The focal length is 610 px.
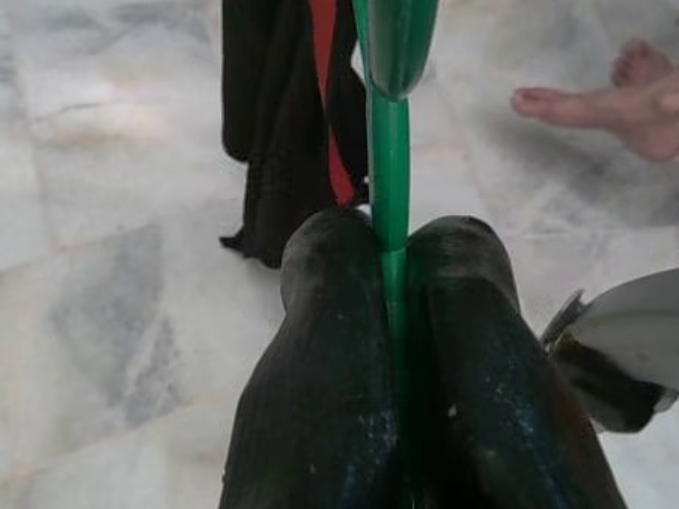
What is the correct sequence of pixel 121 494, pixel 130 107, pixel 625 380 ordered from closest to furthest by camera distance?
pixel 625 380 → pixel 121 494 → pixel 130 107

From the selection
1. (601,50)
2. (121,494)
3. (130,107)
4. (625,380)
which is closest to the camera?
(625,380)

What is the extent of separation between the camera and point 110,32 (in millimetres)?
866

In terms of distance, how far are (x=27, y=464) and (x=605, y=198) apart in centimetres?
84.9

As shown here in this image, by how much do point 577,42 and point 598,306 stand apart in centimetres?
69.0

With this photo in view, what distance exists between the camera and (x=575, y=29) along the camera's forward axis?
973 millimetres

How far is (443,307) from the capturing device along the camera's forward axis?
0.233 feet

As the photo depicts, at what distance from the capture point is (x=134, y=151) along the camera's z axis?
82.4 cm

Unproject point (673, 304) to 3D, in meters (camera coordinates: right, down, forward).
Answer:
(0.193, 0.029, 0.350)

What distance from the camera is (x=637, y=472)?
2.601 ft

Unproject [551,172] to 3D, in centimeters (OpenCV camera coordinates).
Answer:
(31.6, -12.2, 89.7)

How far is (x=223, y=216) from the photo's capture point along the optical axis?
0.819 meters

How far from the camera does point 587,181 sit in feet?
2.954

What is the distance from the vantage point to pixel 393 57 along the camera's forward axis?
0.072m

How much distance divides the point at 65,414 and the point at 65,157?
33.5 cm

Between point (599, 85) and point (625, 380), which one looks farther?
point (599, 85)

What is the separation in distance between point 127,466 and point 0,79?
1.811 ft

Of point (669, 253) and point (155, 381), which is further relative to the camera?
point (669, 253)

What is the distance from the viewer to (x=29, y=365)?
0.738 metres

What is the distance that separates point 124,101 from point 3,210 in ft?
0.704

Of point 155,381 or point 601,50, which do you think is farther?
point 601,50

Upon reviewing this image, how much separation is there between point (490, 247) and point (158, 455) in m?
0.739

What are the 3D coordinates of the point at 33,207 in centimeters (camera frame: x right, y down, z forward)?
(-40.0, -6.2, 78.6)
